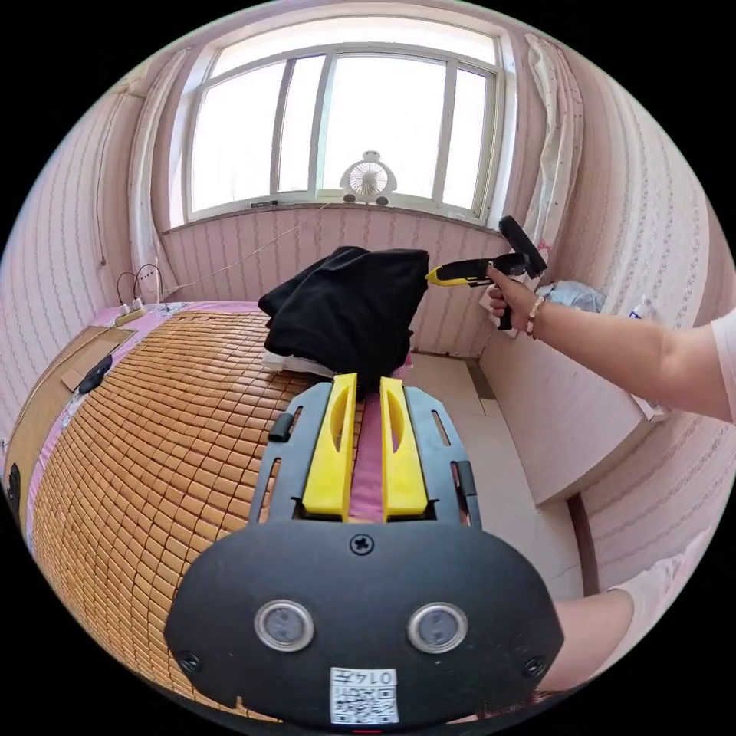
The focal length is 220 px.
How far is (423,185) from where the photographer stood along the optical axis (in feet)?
3.32

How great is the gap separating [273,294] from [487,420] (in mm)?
1391

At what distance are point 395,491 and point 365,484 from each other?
0.28 meters

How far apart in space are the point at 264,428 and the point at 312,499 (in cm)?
35.1

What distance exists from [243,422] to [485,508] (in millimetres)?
1110

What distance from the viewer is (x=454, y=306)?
4.635 ft

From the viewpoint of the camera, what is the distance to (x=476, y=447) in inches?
44.42

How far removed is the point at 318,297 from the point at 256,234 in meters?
1.19

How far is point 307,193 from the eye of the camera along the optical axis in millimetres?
1035

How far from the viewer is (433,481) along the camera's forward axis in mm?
67

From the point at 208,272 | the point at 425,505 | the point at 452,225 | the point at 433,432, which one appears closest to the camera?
the point at 425,505

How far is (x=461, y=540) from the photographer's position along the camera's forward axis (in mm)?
45

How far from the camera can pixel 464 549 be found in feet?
0.14

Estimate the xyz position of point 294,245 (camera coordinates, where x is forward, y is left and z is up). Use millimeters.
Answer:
(1129, 463, 786)

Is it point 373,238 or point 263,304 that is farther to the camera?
point 373,238

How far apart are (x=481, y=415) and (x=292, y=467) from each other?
58.22 inches

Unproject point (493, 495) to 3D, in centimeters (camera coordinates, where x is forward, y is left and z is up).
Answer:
(90.8, -63.7, -62.2)

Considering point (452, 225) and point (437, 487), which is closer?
point (437, 487)

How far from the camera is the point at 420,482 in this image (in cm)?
6.8

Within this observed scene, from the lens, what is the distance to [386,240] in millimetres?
1076

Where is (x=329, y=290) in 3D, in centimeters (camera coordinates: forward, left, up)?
(40.7, 8.1, 16.9)

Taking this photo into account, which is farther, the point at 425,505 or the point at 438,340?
the point at 438,340

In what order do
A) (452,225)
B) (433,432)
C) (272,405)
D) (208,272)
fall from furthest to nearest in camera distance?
(208,272)
(452,225)
(272,405)
(433,432)
